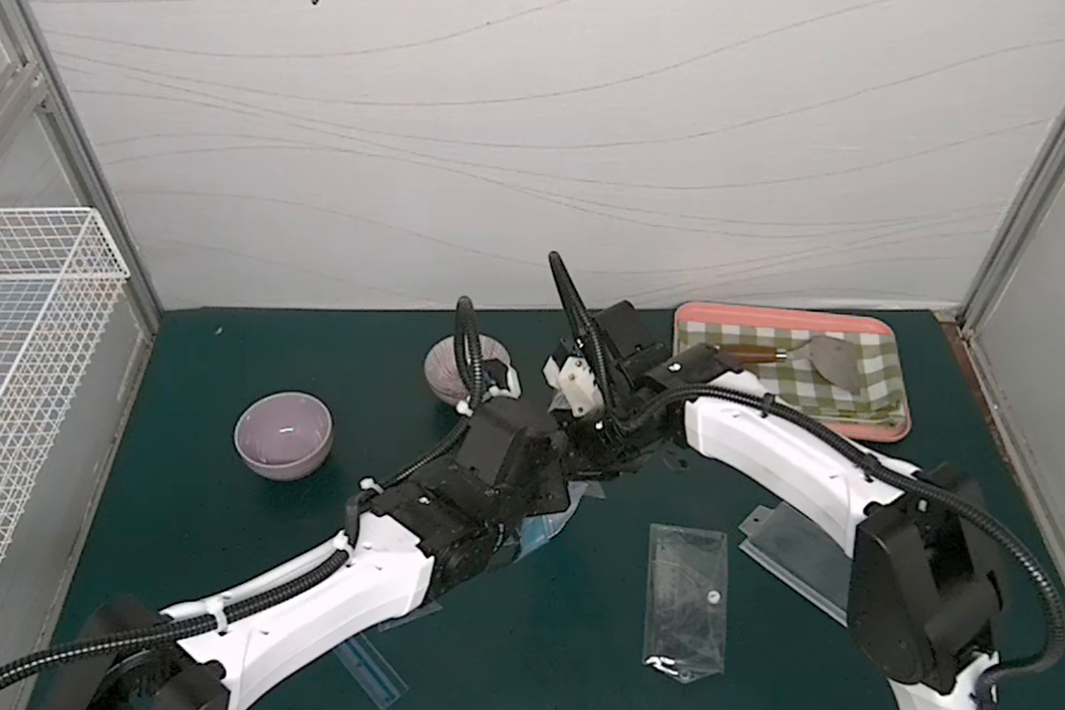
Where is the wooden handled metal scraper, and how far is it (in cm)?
(836, 359), 117.5 cm
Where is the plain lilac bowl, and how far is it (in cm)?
(285, 435), 107.5 cm
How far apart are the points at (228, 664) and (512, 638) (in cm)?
49.8
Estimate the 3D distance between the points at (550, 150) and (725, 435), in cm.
56.9
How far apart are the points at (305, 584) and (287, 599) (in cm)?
1.4
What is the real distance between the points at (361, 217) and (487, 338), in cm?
23.1
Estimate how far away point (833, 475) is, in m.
0.589
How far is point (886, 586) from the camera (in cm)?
54.1
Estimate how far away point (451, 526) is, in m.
0.624
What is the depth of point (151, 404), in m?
1.161
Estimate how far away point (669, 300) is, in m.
1.246
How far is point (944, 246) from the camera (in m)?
1.187
